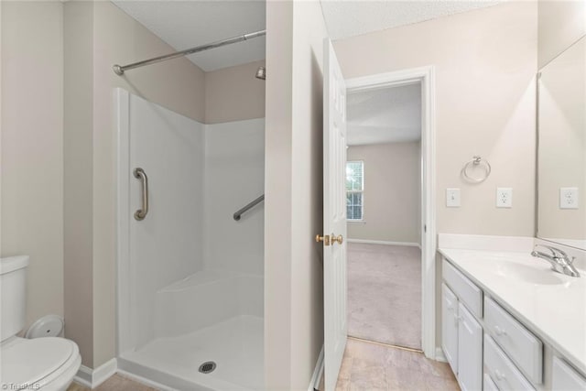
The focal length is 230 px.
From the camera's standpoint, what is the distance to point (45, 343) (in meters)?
1.12

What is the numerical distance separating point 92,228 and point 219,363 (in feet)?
3.87

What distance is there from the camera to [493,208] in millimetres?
1509

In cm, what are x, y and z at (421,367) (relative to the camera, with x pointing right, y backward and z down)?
(85, -152, 114)

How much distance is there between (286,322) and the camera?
3.13 feet

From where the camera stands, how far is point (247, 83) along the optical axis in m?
2.19

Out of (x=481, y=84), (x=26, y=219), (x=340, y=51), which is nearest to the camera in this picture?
(x=26, y=219)

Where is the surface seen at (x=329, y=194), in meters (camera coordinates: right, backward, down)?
(0.18, -1.16, 0.00)

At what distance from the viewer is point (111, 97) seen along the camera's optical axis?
1.47 meters

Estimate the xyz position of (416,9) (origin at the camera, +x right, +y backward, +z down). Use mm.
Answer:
(816, -1521, -1231)

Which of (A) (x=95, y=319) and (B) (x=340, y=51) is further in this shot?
(B) (x=340, y=51)

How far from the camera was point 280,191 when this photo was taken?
3.15ft

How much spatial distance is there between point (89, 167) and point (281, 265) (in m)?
1.33

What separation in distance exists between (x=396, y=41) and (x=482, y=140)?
0.93 metres

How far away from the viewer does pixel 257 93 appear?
84.6 inches

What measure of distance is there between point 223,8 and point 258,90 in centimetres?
67

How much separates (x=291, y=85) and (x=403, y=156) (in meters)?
5.13

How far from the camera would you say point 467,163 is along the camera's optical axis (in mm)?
1546

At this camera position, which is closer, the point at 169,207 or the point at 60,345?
the point at 60,345

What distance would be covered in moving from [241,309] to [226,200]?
3.30ft

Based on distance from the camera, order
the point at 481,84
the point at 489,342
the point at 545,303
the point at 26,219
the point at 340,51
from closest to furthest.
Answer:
the point at 545,303
the point at 489,342
the point at 26,219
the point at 481,84
the point at 340,51

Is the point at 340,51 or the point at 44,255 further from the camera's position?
the point at 340,51

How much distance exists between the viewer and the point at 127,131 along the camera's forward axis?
1563 mm
